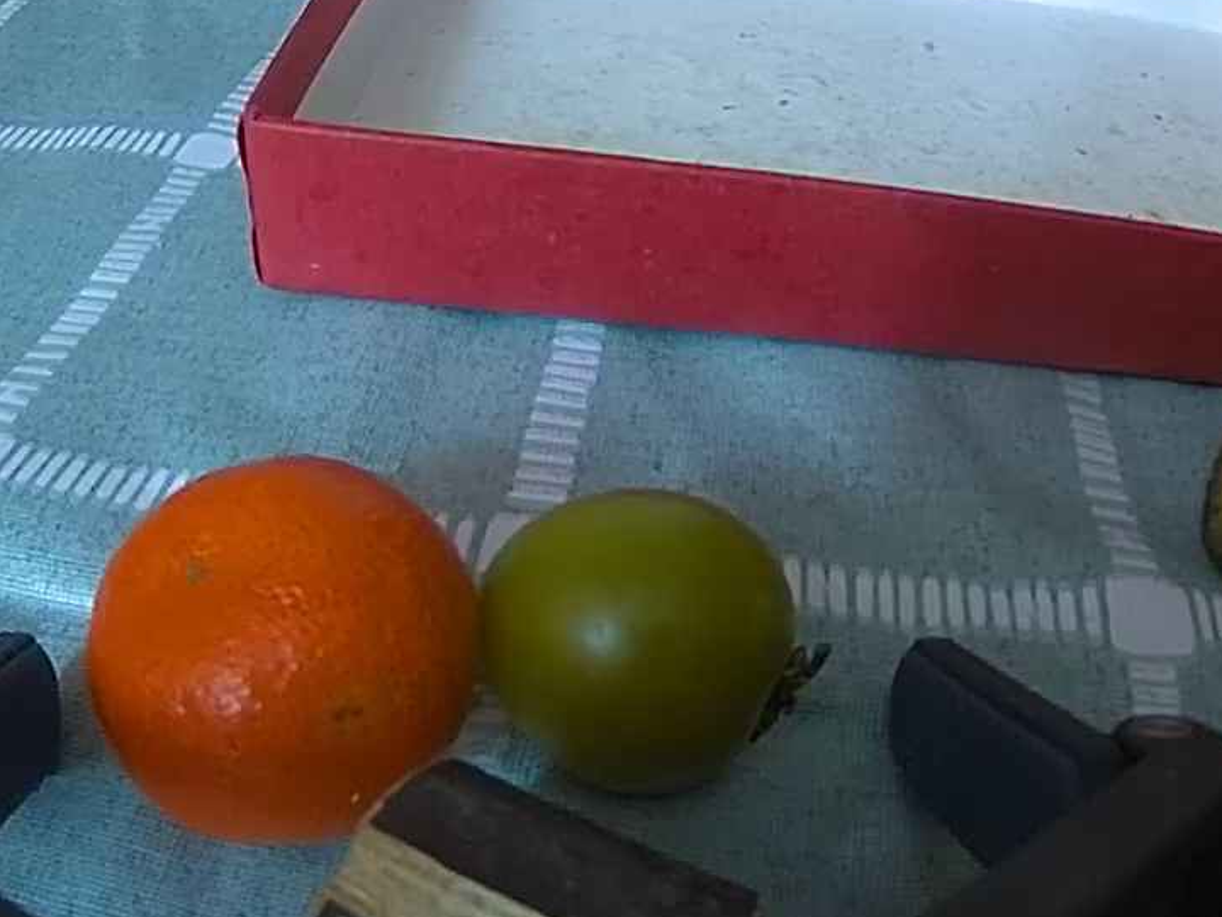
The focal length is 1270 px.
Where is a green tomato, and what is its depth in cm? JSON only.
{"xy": [640, 617], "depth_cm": 12.9}
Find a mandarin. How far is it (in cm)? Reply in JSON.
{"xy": [280, 624], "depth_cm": 12.2}
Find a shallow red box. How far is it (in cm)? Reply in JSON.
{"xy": [678, 87], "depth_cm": 28.4}
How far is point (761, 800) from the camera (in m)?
0.140
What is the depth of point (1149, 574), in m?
0.167
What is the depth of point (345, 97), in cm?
26.2
